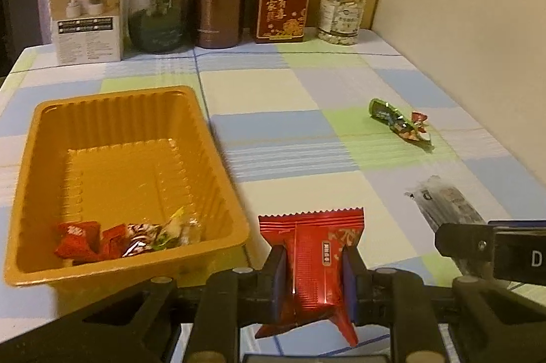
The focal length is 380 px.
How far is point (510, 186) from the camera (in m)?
0.510
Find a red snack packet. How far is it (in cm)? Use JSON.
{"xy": [314, 254], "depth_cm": 15.2}
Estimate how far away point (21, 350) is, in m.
0.050
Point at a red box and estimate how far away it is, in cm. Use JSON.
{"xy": [283, 4], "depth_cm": 71.0}
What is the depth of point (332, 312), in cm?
13.7
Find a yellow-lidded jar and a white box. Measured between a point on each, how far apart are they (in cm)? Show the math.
Yellow-lidded jar: at (343, 12), depth ≈ 76.3 cm
White box: at (88, 12), depth ≈ 52.9 cm
Offset across the image ≈ 46.1 cm
Depth offset = 76.3 − 52.9 = 23.4 cm
Distance = √(offset across the image² + depth offset²) = √(46.1² + 23.4²) = 51.7 cm
